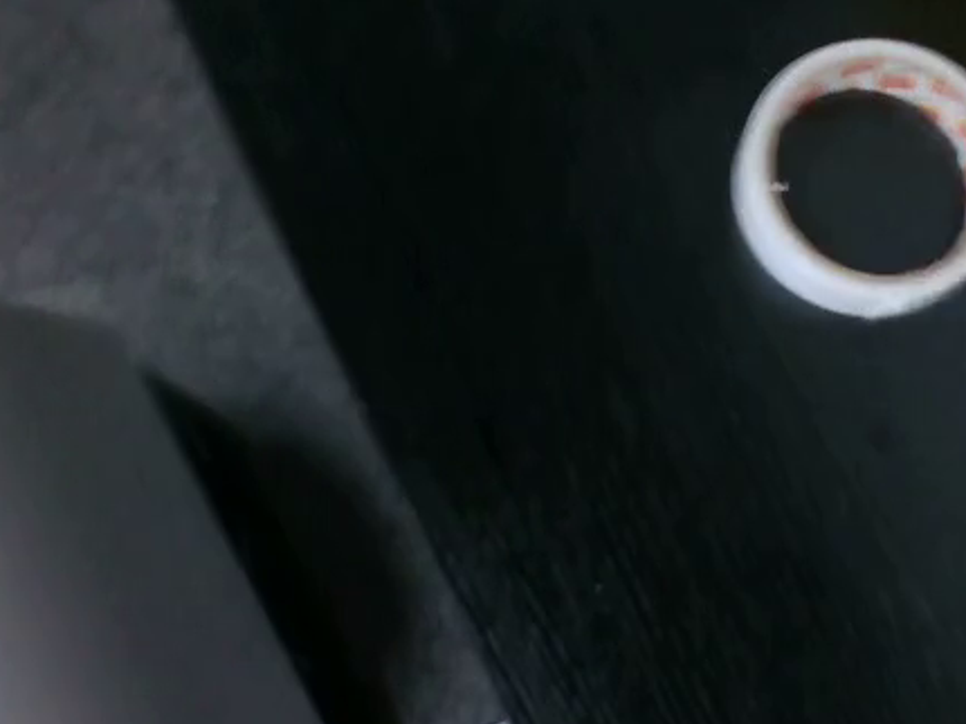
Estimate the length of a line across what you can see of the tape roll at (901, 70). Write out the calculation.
Actual span ≈ 9.8 cm
Edges: (816, 301), (938, 56)
Span in pixels = √((938 − 816)² + (301 − 56)²) = 274 px
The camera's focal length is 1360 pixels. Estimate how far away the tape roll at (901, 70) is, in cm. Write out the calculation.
Depth = focal length × actual span ÷ span in pixels = 1360 × 9.8 ÷ 274 = 48.6 cm
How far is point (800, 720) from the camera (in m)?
0.439
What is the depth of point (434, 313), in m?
0.451
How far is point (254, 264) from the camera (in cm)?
115.2
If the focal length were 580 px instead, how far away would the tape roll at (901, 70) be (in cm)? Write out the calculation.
Depth = focal length × actual span ÷ span in pixels = 580 × 9.8 ÷ 274 = 20.7 cm
